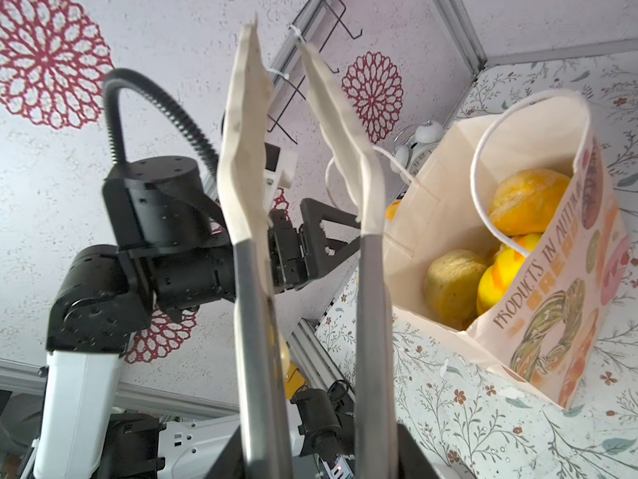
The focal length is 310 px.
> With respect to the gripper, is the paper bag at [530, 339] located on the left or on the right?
right
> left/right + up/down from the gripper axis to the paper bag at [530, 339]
right by 7.2 inches, then down by 3.5 inches
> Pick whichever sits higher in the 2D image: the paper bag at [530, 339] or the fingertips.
the paper bag at [530, 339]
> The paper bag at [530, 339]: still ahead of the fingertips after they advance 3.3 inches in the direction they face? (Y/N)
Y
